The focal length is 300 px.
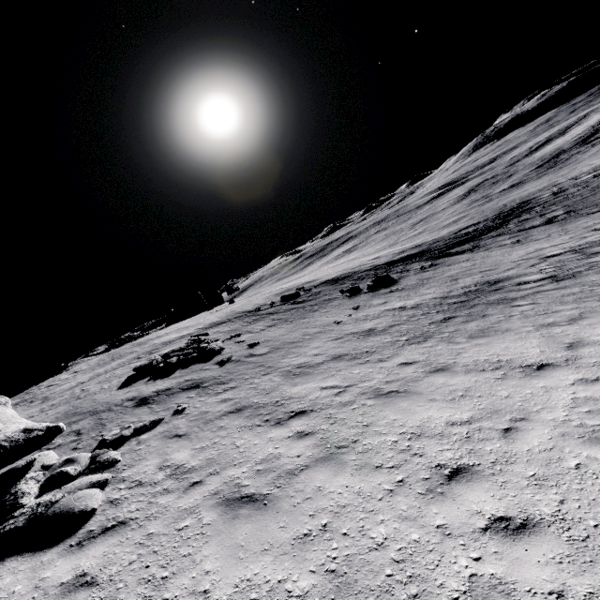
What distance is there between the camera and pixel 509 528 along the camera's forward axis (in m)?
3.55

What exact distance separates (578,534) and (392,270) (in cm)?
2554

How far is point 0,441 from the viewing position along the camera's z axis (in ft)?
24.4

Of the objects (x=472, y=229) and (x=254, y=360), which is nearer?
(x=254, y=360)

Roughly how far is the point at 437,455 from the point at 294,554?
2.75 m

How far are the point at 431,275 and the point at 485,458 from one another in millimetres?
19367

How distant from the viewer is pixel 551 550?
3178 mm

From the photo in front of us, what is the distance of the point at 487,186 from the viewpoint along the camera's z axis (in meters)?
55.2

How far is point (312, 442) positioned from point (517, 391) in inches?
176

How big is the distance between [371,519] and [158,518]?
3.79m

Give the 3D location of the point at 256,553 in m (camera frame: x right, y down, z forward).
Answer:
(-0.60, 3.49, 4.12)

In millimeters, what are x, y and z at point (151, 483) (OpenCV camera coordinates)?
(-3233, 3988, 6527)

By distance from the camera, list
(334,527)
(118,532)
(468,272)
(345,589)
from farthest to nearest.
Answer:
(468,272), (118,532), (334,527), (345,589)

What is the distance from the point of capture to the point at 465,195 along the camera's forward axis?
58125mm

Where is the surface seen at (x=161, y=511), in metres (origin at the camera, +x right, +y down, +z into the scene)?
(-2.54, 3.89, 5.52)

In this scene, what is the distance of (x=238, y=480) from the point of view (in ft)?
19.1

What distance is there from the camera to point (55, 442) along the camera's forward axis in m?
10.4

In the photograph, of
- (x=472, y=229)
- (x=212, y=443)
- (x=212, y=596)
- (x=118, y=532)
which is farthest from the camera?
(x=472, y=229)

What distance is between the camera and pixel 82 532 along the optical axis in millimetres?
5492

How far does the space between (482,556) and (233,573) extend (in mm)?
3035

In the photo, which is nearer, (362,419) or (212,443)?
(362,419)

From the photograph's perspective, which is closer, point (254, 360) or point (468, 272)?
point (254, 360)

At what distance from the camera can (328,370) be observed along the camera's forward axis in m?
10.5
